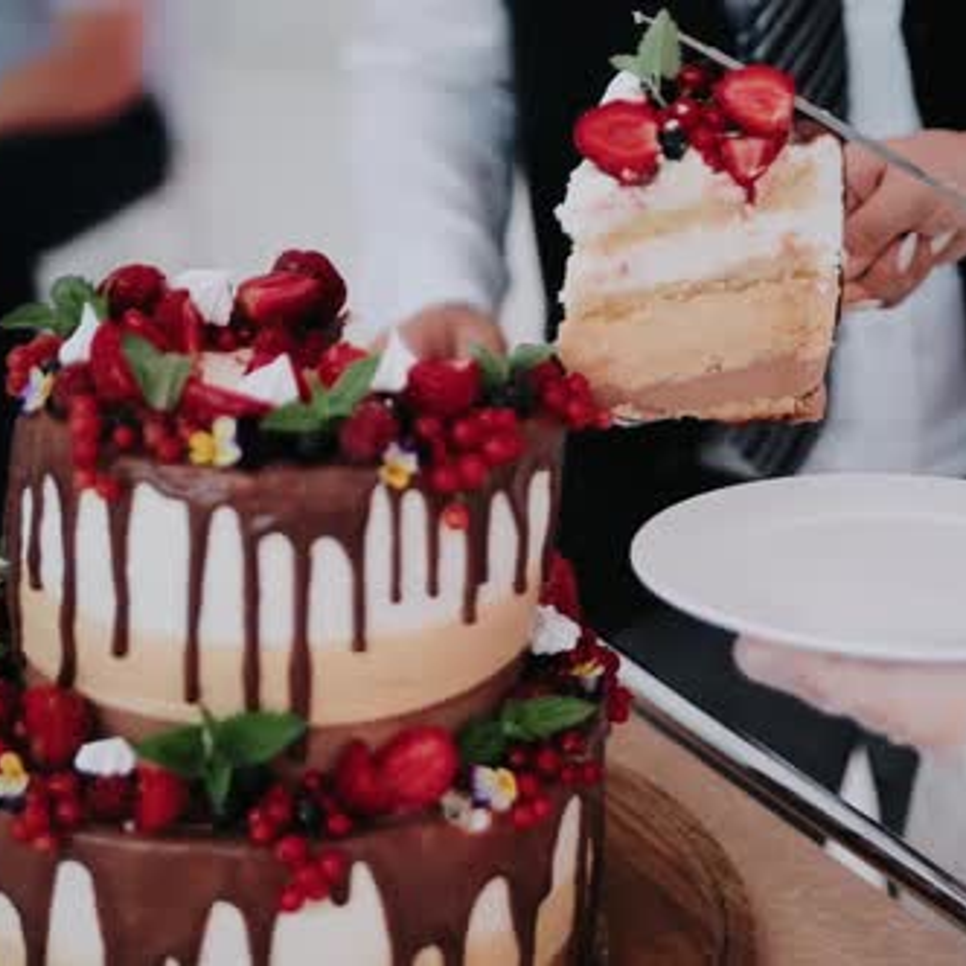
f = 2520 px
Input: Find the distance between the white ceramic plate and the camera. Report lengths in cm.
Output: 86.1 cm
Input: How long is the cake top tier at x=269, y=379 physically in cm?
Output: 19.8 cm
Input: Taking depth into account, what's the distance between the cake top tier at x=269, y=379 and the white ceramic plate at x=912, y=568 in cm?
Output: 22.6 cm
